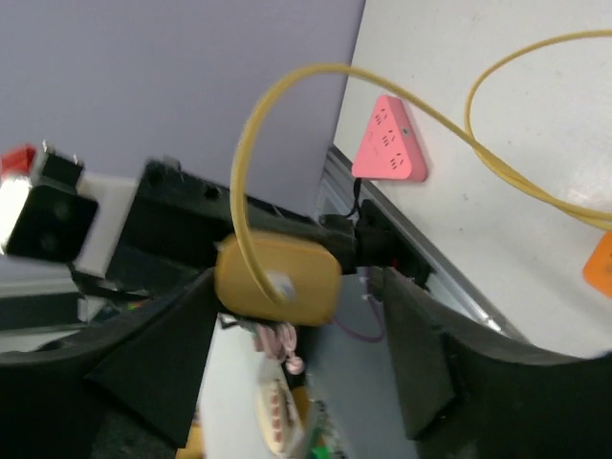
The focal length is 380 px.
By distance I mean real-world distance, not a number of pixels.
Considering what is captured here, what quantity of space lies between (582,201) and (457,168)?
161mm

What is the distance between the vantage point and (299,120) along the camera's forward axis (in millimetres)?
759

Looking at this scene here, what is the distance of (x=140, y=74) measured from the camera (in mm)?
618

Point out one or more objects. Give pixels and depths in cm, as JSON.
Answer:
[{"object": "plug", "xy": [277, 279], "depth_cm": 13.0}]

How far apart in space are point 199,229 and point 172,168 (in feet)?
0.122

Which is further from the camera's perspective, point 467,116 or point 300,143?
point 300,143

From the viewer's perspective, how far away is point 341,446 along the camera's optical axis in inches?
31.16

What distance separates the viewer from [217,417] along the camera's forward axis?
2.259m

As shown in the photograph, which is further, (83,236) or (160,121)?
(160,121)

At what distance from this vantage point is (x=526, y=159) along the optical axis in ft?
1.260

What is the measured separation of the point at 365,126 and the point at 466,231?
0.983ft

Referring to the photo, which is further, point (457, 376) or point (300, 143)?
point (300, 143)

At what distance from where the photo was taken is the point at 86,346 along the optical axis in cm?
7.2

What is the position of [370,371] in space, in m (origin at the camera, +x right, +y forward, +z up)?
(0.103, 0.678, -0.260)

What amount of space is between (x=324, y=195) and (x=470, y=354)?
783mm

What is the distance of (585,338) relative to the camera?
334 mm

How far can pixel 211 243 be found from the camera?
0.655 feet

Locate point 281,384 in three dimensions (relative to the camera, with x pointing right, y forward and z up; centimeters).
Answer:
(-12.8, 149.5, -62.8)
